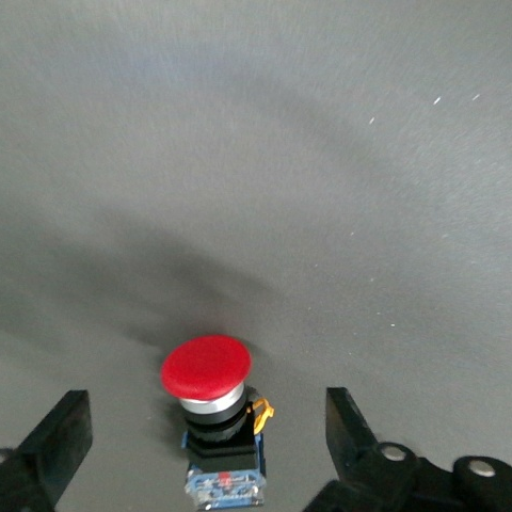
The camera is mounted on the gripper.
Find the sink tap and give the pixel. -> No sink tap in view, so I can't say.
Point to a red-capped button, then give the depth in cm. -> [212, 410], 17.1 centimeters
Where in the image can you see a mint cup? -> I can't find the mint cup in this picture.
